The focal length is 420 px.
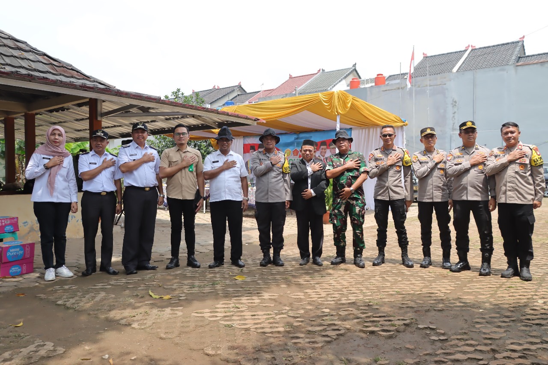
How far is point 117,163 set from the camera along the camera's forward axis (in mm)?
4789

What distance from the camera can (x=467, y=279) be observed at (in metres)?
4.45

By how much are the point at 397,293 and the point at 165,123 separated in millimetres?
6587

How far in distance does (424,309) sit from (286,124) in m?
8.95

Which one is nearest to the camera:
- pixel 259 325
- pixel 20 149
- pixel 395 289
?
pixel 259 325

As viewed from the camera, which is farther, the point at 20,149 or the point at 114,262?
the point at 20,149

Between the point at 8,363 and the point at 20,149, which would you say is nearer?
the point at 8,363

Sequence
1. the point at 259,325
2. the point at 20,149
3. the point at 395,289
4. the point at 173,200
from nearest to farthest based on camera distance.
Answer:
the point at 259,325 → the point at 395,289 → the point at 173,200 → the point at 20,149

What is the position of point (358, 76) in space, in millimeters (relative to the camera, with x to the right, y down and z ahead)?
(6012, -7519, 29766)

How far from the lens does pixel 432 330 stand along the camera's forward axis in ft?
9.81

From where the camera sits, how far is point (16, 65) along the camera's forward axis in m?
5.63

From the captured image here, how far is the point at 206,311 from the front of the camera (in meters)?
3.42

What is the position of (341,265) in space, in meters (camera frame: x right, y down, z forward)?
(0.85, 1.04, 5.21)

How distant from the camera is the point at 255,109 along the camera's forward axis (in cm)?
1096

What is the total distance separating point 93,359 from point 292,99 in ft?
27.6

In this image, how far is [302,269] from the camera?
499 cm

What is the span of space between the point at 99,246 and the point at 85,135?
531 centimetres

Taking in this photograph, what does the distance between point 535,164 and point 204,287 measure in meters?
3.61

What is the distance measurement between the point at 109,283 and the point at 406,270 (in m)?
3.31

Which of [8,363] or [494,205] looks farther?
[494,205]

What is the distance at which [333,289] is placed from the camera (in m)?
4.10

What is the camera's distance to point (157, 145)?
15.2 metres

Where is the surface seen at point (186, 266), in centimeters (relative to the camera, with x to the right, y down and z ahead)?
(-110, 105, 521)
